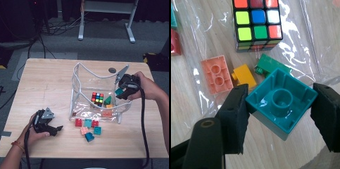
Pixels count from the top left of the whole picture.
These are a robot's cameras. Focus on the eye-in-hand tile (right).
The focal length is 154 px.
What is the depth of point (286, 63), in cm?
24.6
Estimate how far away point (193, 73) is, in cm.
21.8
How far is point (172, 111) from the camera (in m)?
0.212
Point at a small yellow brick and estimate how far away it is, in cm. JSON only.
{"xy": [245, 75], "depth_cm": 20.1}
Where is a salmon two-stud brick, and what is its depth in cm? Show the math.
Location: (217, 74)
Opposite edges: (212, 57), (222, 91)
Apparent size = √((222 − 212)² + (91 − 57)²) = 35 px
Actual size ≈ 4.6 cm
Distance from the camera = focal length × actual size / apparent size = 154 × 4.6 / 35 = 20.2 cm
